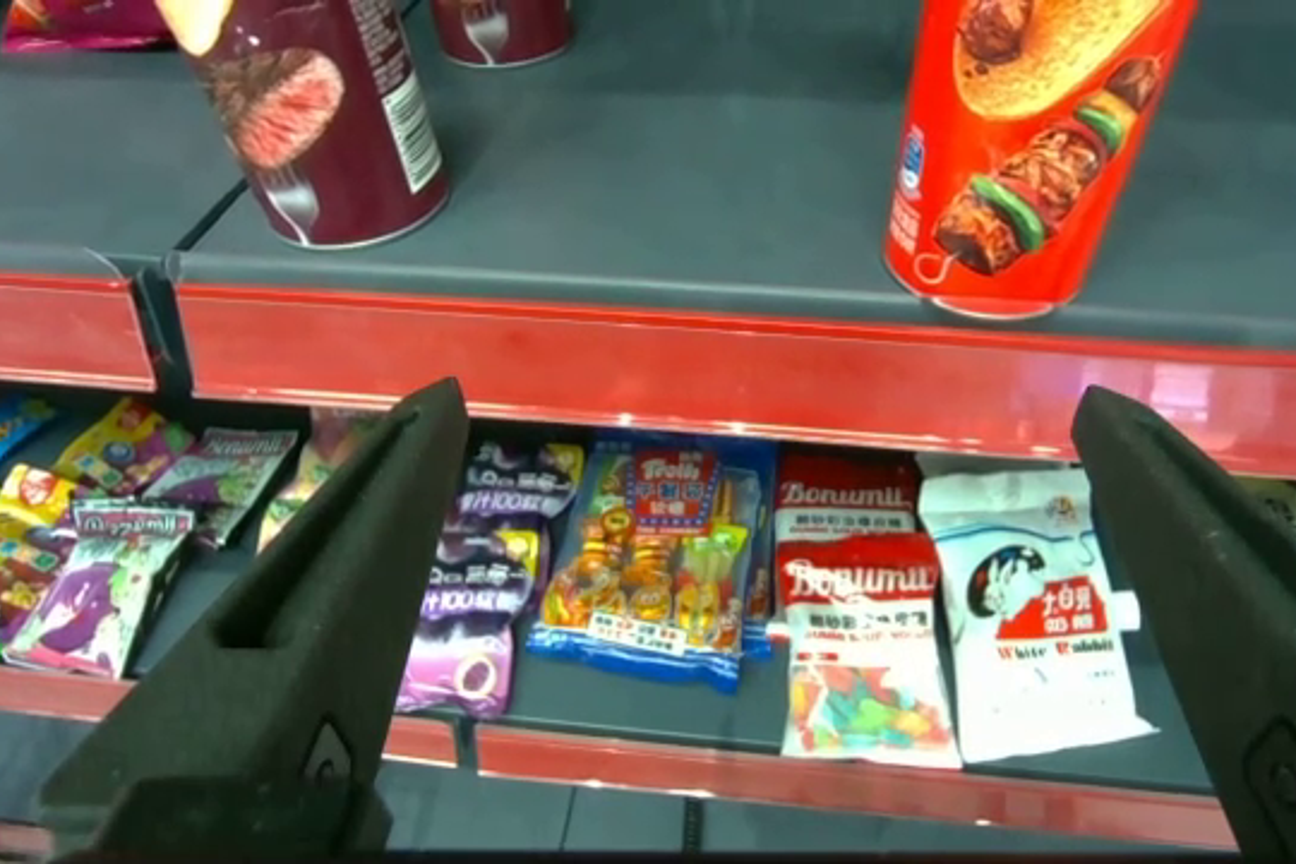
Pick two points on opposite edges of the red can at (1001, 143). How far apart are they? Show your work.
Physical size ≈ 6.0 cm
Endpoints: (905, 126), (1129, 166)
Size in pixels = sqrt((1129 - 905)^2 + (166 - 126)^2) = 228 px
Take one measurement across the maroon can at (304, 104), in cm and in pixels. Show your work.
Physical size ≈ 6.5 cm
Endpoints: (228, 143), (407, 52)
Size in pixels = sqrt((407 - 228)^2 + (143 - 52)^2) = 201 px
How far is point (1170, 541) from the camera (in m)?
0.103
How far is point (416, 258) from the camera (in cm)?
26.6
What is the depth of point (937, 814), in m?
0.571
